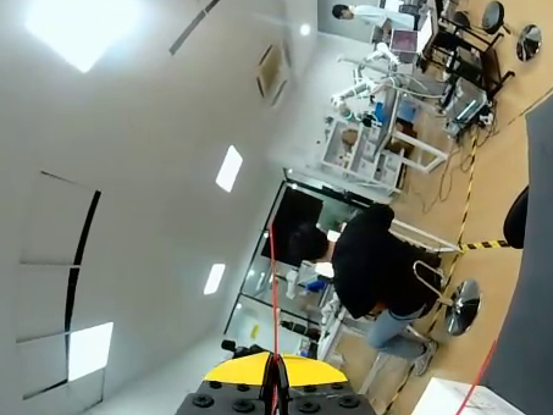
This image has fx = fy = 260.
Of the two, point (175, 299) and point (103, 360), the one nearest the camera is point (103, 360).
The range from the camera to point (426, 374) is 1.3 metres.
The distance of point (177, 209) from point (166, 289) is about 1.1 metres.
As the crow flies, point (103, 360) to point (175, 299) is 1.5 metres.
The difference in camera distance, point (166, 289) minus point (137, 148), is 1.1 metres.
Point (256, 244) lies at a distance from point (137, 148) of about 4.3 metres.
Between point (177, 209) and point (256, 244), the one more in the foreground is point (177, 209).
